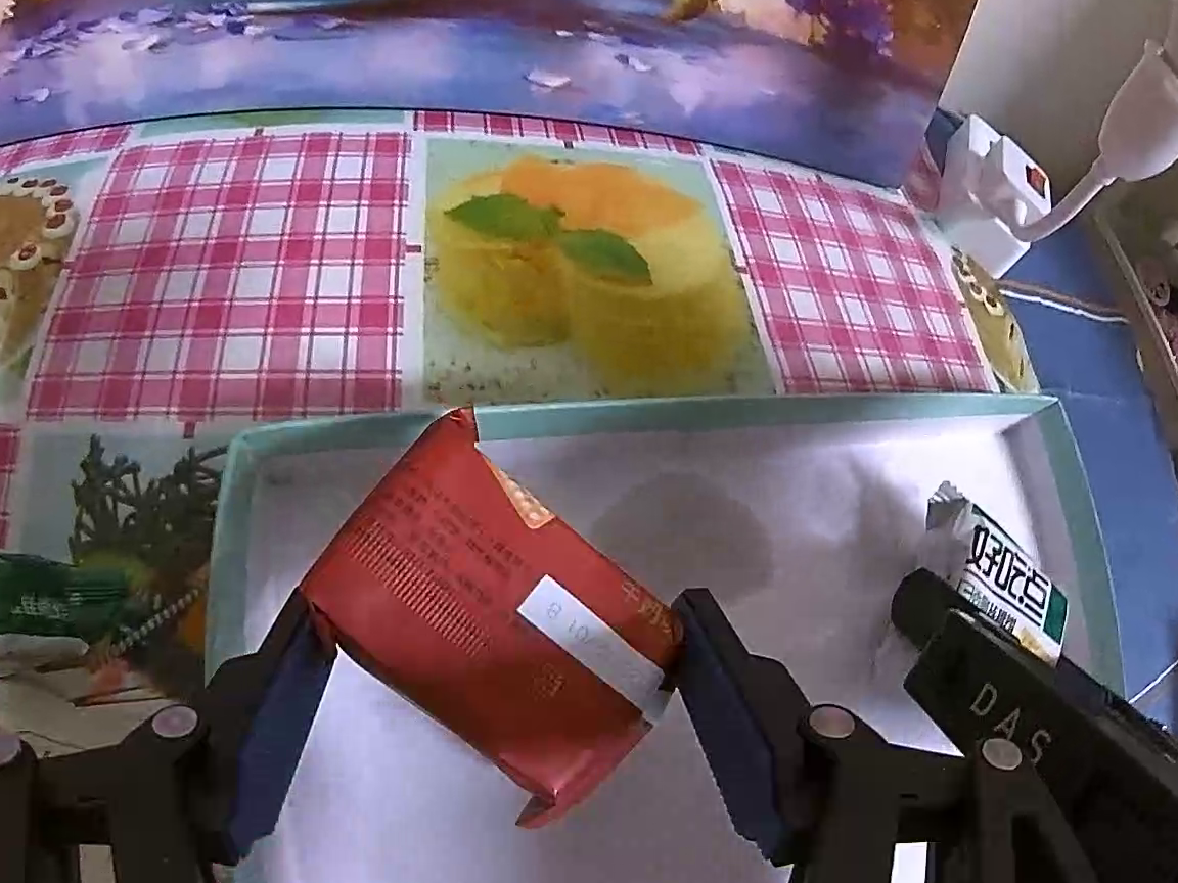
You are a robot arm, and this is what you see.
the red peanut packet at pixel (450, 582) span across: 3.9 centimeters.
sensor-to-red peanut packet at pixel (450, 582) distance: 10.1 centimeters.
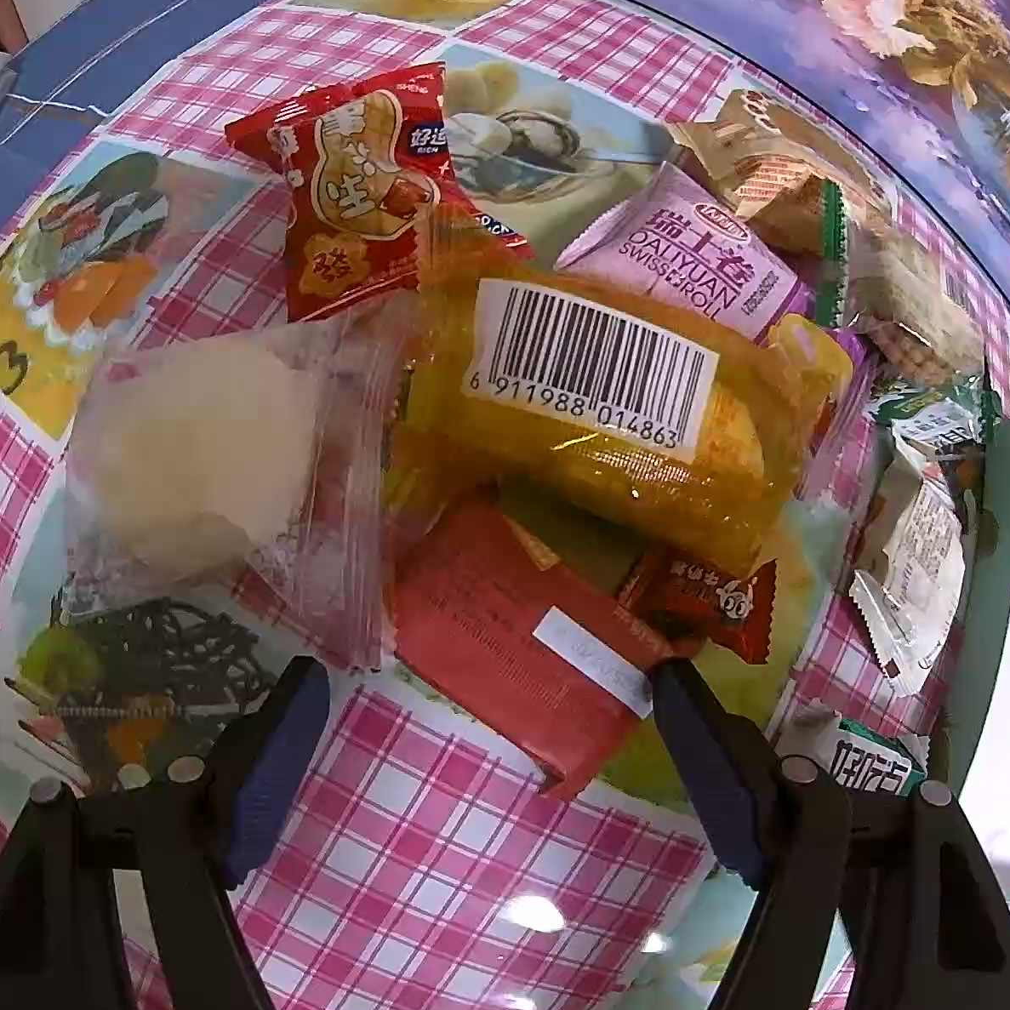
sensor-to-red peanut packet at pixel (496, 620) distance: 13.0 centimeters.
